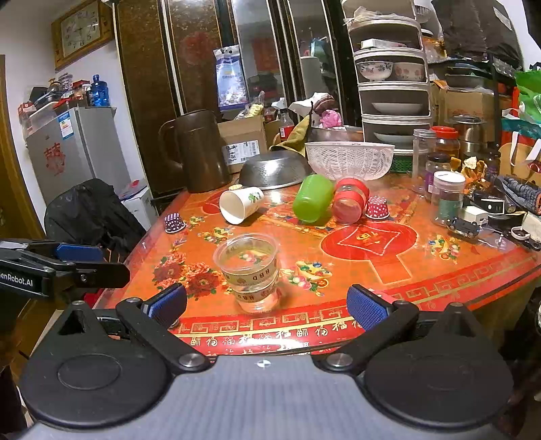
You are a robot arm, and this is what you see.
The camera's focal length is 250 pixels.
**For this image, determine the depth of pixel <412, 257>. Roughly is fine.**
around 13 inches

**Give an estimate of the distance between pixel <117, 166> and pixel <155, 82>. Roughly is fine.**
around 31 inches

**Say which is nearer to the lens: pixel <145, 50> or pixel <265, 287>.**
pixel <265, 287>

